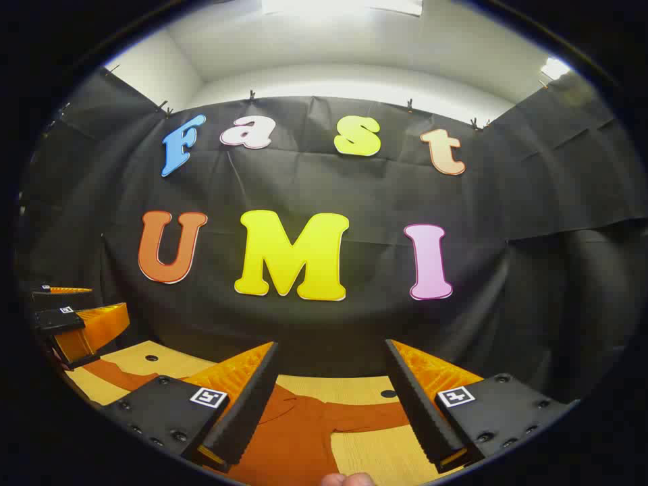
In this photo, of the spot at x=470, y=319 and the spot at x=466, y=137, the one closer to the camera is the spot at x=470, y=319.
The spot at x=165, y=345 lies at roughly 24.2 in from the camera.
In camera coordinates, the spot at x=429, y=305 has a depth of 27.2 in.
